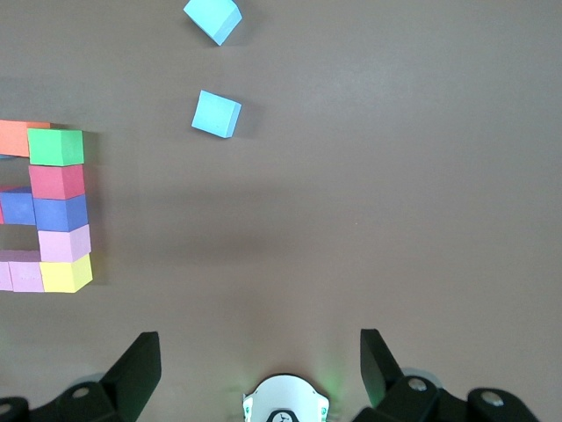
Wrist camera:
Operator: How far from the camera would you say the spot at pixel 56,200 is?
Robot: Approximately 60.4 centimeters.
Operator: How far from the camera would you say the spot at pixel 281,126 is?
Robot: Approximately 61.6 centimeters.
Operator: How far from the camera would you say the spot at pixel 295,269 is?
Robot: Approximately 68.0 centimeters.
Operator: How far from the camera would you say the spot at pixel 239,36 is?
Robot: Approximately 58.3 centimeters.
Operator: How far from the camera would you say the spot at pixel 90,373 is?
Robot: Approximately 76.1 centimeters.
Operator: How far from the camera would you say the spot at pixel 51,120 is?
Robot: Approximately 63.0 centimeters.
